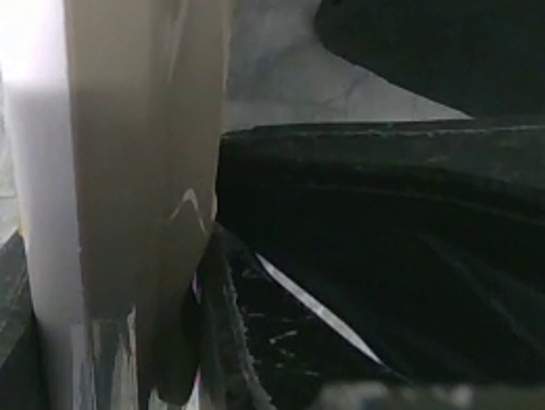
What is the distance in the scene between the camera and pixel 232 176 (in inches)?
4.34

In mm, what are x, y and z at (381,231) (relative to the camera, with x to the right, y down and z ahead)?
(13, 3, 100)

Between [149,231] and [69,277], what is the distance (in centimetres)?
1.0

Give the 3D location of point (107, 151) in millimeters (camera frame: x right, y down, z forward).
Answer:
(-15, -5, 72)

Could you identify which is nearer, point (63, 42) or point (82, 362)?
point (63, 42)

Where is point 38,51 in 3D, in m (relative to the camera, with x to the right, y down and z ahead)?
(-0.019, -0.012, 0.063)

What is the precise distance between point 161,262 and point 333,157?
2.4 centimetres

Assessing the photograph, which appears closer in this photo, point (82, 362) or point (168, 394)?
point (82, 362)

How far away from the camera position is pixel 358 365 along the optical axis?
0.267ft

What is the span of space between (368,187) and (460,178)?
0.041 ft

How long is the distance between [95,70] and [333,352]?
0.038 metres

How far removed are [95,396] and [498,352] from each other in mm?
49

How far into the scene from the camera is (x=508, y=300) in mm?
95

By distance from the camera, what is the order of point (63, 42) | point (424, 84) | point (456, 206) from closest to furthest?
point (63, 42)
point (456, 206)
point (424, 84)

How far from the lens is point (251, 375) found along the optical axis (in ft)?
0.260

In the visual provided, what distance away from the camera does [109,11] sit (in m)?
0.060

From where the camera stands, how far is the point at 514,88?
0.138 metres

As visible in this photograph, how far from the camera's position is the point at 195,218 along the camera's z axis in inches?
3.93

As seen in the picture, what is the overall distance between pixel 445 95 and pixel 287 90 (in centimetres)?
2.8

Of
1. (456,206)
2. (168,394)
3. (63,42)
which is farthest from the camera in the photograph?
(168,394)

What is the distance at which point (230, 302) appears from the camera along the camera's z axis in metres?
0.099

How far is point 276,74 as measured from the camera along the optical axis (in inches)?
5.91
